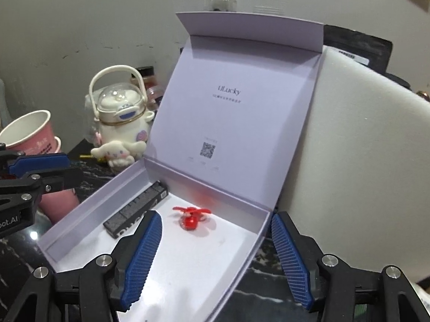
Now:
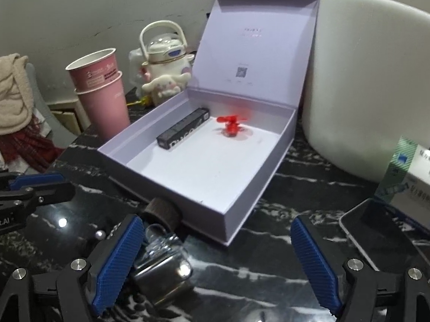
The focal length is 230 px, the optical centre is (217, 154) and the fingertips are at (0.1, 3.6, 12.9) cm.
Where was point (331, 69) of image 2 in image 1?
[321, 169]
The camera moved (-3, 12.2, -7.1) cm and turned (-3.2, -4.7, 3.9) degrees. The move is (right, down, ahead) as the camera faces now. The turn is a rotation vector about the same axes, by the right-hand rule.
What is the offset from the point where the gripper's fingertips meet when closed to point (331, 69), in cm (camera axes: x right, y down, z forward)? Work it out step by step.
In image 1: (321, 169)
Lens distortion: too large to triangulate
Depth by eye ≈ 27.9 cm
Right of the camera ≈ 16.1 cm
Down from the camera ≈ -12.0 cm
Offset = (right, down, depth) - fingertips = (16.1, -12.0, 27.9) - (0.1, 3.6, 12.9) = (16.0, -15.6, 15.0) cm
Between the fingers? no
